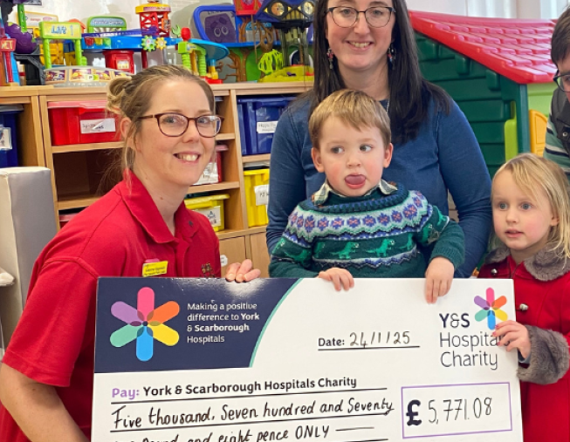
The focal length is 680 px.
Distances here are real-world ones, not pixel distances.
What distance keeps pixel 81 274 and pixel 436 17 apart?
8.76 feet

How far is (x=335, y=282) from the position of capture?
1440 millimetres

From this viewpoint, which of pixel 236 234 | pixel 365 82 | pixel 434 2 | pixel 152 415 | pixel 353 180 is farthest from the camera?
pixel 434 2

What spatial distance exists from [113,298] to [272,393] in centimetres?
38

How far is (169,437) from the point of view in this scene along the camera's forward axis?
52.7 inches

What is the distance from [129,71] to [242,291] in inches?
99.9

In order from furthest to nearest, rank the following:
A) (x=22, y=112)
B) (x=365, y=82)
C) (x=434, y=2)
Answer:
(x=434, y=2) > (x=22, y=112) > (x=365, y=82)

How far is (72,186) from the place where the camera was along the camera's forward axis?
11.7ft

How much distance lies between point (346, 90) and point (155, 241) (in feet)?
2.05

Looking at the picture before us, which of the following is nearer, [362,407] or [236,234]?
[362,407]

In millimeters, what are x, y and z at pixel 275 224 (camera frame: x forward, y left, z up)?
(2017, 28, -10)

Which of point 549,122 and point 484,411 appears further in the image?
point 549,122

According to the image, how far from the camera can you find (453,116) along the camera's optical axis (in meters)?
1.88

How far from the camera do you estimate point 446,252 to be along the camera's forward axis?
1558 mm

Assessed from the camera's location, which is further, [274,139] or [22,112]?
[22,112]

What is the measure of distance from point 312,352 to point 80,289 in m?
0.49

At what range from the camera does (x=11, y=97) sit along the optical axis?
2932 mm

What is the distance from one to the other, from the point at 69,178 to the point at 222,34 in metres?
1.29

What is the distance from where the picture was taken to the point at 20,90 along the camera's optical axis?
115 inches

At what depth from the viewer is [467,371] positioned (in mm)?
1496

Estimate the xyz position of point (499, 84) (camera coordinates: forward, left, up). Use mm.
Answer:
(2886, -923, 589)

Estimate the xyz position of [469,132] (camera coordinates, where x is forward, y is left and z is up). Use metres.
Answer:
(1.89, -0.52, 0.25)

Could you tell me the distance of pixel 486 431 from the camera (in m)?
1.49
